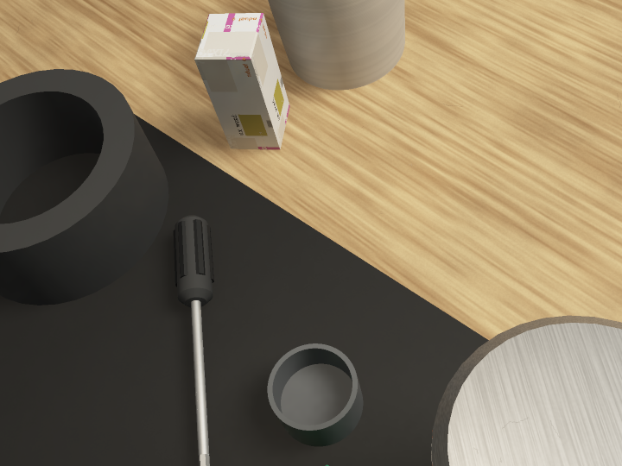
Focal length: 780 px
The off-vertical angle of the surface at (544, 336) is 90 degrees.
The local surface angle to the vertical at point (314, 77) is 4 degrees.
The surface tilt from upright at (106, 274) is 0 degrees.
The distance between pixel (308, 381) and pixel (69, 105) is 18.1 cm.
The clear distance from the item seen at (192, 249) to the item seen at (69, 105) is 1.3 cm.
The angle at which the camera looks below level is 56 degrees.
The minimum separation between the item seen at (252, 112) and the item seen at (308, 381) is 11.9 cm.
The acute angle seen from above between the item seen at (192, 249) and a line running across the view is 83 degrees.
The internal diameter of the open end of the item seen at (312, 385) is 3.1 cm.
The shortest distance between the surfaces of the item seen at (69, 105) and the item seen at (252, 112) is 3.6 cm.
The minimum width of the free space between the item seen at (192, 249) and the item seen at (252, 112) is 4.9 cm.
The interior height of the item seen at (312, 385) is 1.5 cm.
